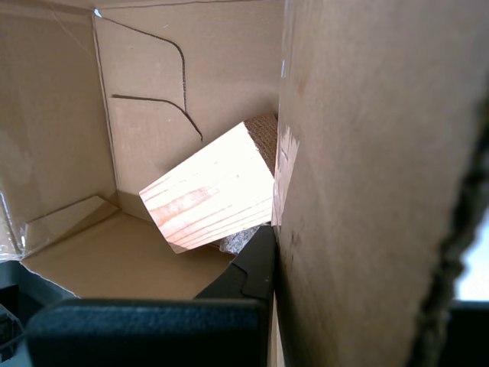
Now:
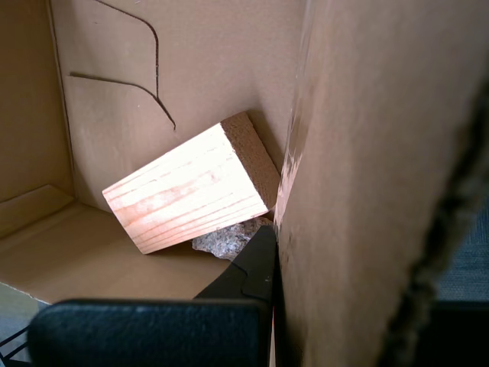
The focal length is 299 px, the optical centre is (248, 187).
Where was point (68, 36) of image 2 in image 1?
[110, 64]
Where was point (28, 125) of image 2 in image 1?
[78, 143]
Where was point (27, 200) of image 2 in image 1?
[77, 210]
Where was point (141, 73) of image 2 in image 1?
[171, 90]
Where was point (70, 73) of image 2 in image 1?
[112, 95]
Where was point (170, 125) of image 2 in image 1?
[197, 136]
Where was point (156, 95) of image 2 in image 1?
[184, 109]
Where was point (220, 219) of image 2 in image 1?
[246, 218]
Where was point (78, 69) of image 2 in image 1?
[118, 91]
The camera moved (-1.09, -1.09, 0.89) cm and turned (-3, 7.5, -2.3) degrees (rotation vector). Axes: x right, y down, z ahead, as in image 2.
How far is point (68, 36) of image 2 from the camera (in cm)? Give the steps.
Match in image 1: (110, 64)
Lens distortion: small
Without the rotation = (110, 64) rotated by (3, -7.5, 2.3) degrees = (61, 28)
Disparity in y = 28 − 36 = -8 px, too small to triangulate
Estimated depth ≈ 23.2 cm
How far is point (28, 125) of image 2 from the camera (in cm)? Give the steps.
Match in image 1: (78, 143)
Lens distortion: small
Without the rotation = (78, 143) rotated by (3, -7.5, 2.3) degrees = (22, 114)
Disparity in y = 114 − 125 = -11 px
Pixels from centre = 114 − 187 = -73 px
Depth = (focal length × move down − pixels from centre × move ahead) / disparity = (299 × (-1.09) − (-73) × 0.89) / (-11) = (-325.91 − (-64.97)) / (-11) = -260.94 / (-11) = 23.7 cm
